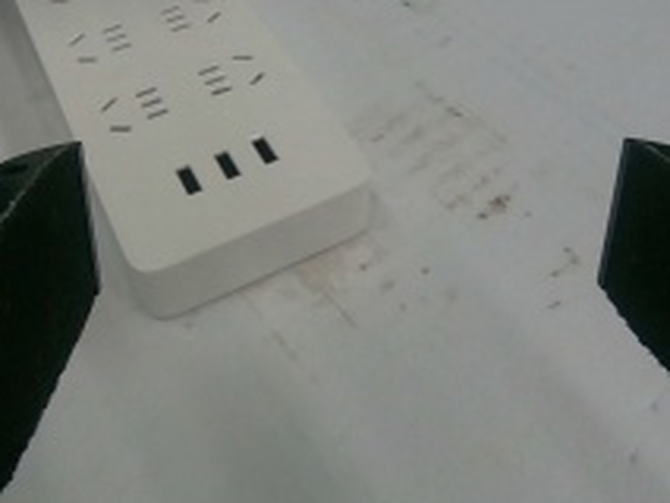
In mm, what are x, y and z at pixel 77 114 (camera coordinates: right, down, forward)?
(-94, -50, 241)

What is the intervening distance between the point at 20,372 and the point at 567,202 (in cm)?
22.0

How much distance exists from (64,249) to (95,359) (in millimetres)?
132

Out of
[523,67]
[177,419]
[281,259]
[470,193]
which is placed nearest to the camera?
[177,419]

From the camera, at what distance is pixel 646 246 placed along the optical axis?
0.102 metres

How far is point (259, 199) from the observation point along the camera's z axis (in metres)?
0.220

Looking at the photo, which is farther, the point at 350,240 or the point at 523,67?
the point at 523,67

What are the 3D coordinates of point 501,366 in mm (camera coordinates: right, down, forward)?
(53, 36, 224)

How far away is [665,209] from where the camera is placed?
0.320 feet

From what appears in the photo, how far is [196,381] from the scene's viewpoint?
0.217 meters

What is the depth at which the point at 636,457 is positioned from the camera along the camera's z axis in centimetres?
20.9

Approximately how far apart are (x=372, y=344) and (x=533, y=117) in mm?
126

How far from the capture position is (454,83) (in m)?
0.297

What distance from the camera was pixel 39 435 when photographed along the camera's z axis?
0.676ft

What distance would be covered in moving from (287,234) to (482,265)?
2.80 inches

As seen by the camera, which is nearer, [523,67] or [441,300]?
[441,300]

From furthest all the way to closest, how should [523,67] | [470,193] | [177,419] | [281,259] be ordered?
[523,67]
[470,193]
[281,259]
[177,419]

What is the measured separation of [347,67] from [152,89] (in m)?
0.093

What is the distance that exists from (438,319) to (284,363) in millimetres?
54

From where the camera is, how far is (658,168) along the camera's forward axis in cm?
9.8

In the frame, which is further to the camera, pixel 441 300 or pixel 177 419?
pixel 441 300

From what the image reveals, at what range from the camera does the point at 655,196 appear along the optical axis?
0.326 ft

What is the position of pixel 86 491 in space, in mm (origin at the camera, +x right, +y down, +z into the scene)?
(-72, 70, 197)
